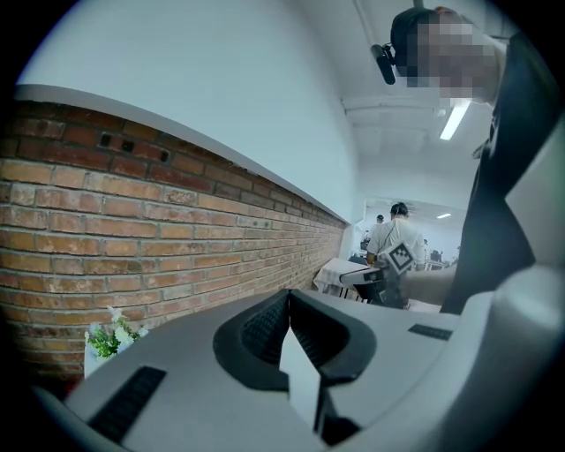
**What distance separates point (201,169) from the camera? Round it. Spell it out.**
Forty-two centimetres

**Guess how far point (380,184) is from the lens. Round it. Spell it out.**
Two hundred forty-nine centimetres

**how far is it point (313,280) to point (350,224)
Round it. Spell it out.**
One hundred seventy-two centimetres

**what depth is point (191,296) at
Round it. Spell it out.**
Forty-three centimetres

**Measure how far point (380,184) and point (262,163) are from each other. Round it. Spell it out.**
Three hundred seven centimetres

